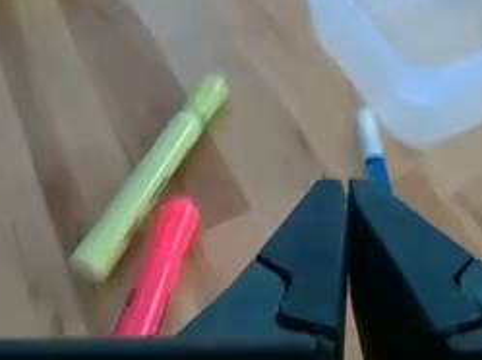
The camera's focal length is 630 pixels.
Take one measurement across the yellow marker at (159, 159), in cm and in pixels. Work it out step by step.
Physical span ≈ 12.0 cm
Edges: (84, 273), (215, 76)
Span in the image = √((215 − 84)² + (273 − 76)²) = 237 px
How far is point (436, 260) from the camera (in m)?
0.073
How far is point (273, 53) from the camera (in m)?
0.373
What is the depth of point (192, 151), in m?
0.325
